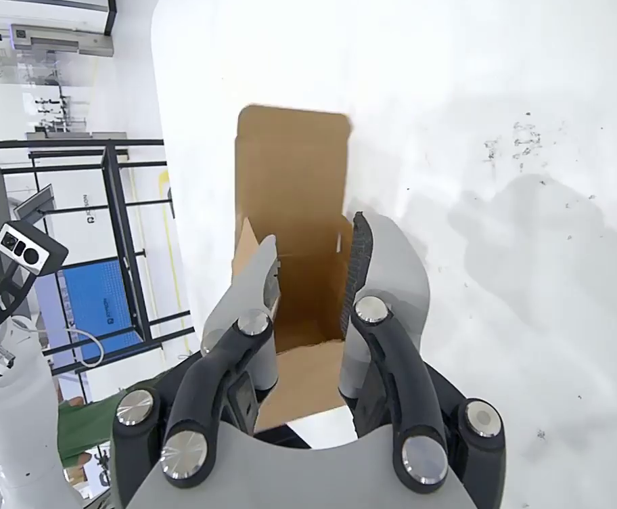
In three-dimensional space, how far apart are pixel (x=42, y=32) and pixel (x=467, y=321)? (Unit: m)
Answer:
I get 4.746 m.
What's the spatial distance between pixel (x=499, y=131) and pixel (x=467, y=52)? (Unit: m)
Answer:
approx 0.042 m
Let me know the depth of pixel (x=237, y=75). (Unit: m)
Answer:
About 0.323 m.
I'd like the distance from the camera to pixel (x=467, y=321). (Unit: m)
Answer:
0.173 m or so.
